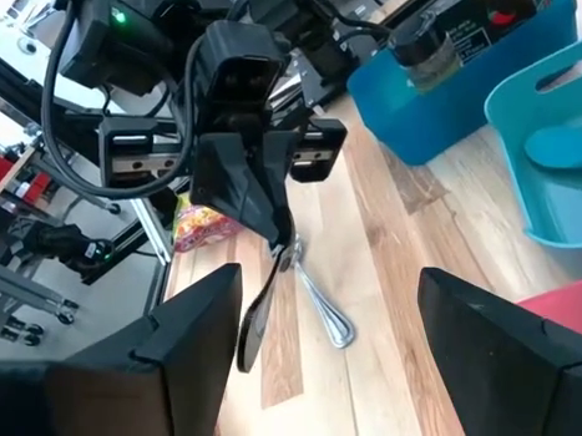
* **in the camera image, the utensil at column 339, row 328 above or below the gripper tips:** below
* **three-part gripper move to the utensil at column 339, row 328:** right: 2.7 cm, down: 15.2 cm and forward: 18.6 cm
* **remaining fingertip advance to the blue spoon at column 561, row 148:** 19.0 cm
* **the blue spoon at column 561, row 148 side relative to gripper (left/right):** right
